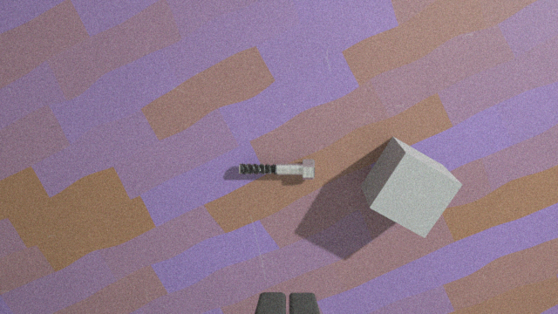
(1) How far left/right must the TCP travel to sit in line with the bolt at <281, 169> in cm?
Solution: 0.3 cm to the left
(2) How far left/right must the TCP travel to sit in line with the cube at <409, 187> in cm?
Solution: 5.6 cm to the right
(3) How far left/right must the TCP travel to sit in line with point <365, 4> in cm?
Solution: 3.7 cm to the right
(4) How far left/right must the TCP travel to sit in line with point <254, 270> in cm?
Solution: 1.8 cm to the left
(5) How far left/right must the TCP travel to sit in line with point <453, 262> in cm?
Solution: 9.1 cm to the right
